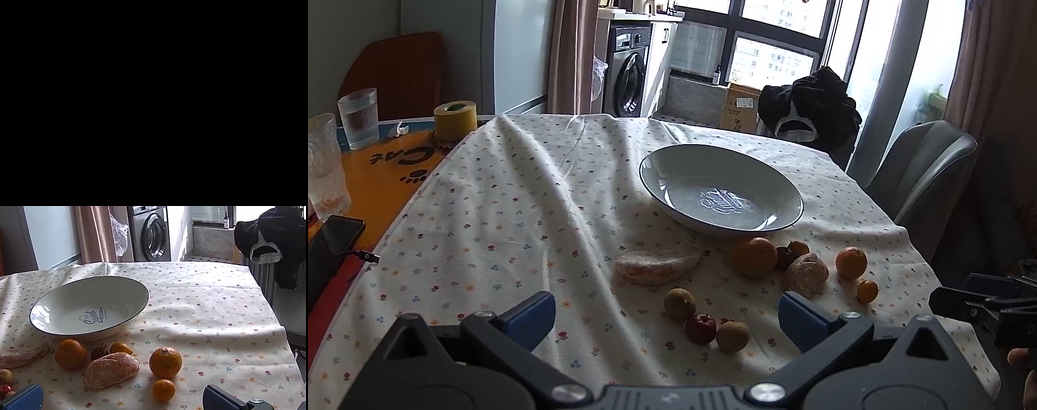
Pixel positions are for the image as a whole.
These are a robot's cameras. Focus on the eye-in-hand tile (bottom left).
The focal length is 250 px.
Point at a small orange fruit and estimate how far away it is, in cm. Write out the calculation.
Location: (122, 347)
Edge pixels: (110, 347), (132, 349)
Size in pixels = √((132 - 110)² + (349 - 347)²) = 22 px
True size ≈ 2.9 cm
Distance from the camera = focal length × true size / size in pixels = 250 × 2.9 / 22 = 33.0 cm
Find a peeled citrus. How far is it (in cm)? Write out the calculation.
Location: (111, 371)
Edge pixels: (83, 381), (136, 359)
Size in pixels = √((136 - 83)² + (381 - 359)²) = 57 px
True size ≈ 7.1 cm
Distance from the camera = focal length × true size / size in pixels = 250 × 7.1 / 57 = 31.1 cm
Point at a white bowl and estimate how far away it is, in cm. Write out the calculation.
Location: (48, 319)
Edge pixels: (31, 324), (148, 294)
Size in pixels = √((148 - 31)² + (324 - 294)²) = 121 px
True size ≈ 19.9 cm
Distance from the camera = focal length × true size / size in pixels = 250 × 19.9 / 121 = 41.1 cm
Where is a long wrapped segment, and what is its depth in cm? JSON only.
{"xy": [23, 356], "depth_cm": 34.1}
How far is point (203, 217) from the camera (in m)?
2.689
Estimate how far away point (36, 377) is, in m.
0.326
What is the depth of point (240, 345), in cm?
32.2
